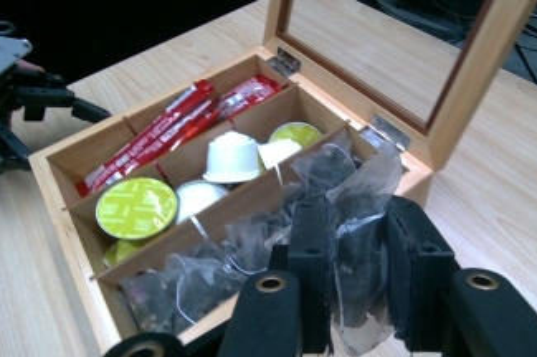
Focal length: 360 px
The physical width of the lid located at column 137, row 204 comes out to 2.1in.
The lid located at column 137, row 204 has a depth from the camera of 10.2in.
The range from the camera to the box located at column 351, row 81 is 11.5in.
